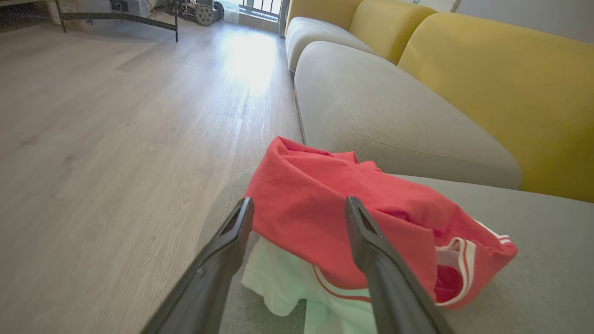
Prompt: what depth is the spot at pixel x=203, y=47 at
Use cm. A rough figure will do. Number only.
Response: 191

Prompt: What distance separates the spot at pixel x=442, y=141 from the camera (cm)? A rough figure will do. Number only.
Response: 57

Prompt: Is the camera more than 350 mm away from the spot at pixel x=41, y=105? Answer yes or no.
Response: Yes

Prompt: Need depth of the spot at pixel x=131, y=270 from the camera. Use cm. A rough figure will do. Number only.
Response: 51

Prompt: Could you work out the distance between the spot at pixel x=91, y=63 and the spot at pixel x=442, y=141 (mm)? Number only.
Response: 1725

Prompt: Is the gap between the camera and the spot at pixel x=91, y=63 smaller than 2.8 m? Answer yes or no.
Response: Yes

